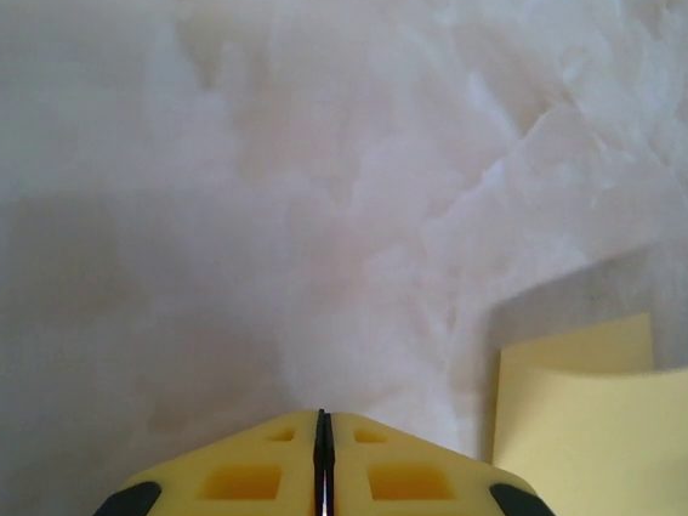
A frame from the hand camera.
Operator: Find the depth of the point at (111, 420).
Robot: 0.080 m
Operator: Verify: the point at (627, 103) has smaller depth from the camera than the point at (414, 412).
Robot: no
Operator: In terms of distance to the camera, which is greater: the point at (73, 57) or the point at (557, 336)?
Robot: the point at (557, 336)
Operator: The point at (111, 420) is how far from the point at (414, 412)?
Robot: 0.069 m
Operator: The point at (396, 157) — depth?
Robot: 0.116 m
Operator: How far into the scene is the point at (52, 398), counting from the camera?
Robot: 0.075 m
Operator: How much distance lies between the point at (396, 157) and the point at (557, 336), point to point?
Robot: 0.080 m
